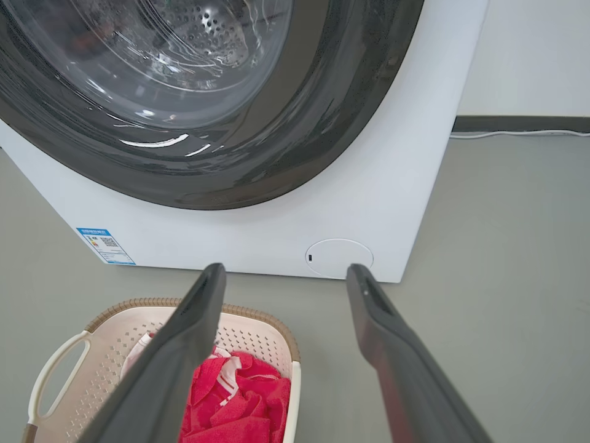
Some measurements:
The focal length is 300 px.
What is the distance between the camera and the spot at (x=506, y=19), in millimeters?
608 mm.
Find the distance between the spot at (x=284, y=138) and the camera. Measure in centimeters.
30.3 cm.
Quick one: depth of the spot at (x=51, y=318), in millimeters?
555 mm.
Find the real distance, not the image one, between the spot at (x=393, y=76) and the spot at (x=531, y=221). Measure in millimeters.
476 mm.
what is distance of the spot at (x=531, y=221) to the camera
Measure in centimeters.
56.3 cm.
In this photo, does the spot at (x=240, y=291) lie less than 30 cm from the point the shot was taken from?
No.
